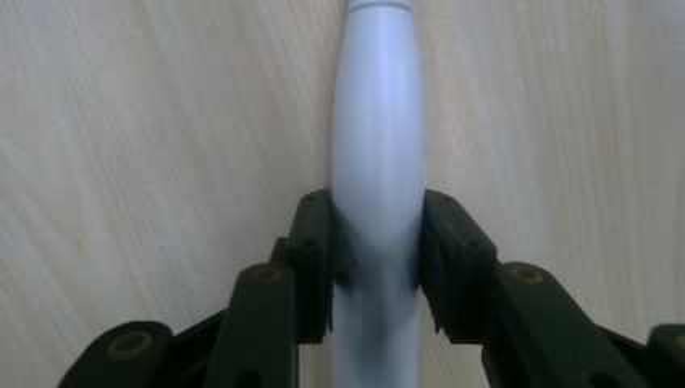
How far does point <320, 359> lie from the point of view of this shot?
The distance from the camera to point <320, 359> is 116mm.
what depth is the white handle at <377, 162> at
The depth of the white handle at <377, 162> is 83mm.
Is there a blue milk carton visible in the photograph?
No, there is no blue milk carton visible in the photograph.
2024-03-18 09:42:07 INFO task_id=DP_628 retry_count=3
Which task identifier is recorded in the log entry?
The task identifier recorded in the log entry is DP_628.
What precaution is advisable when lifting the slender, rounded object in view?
Grip it firmly but gently to prevent slipping
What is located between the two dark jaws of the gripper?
A smooth, white, tapered object
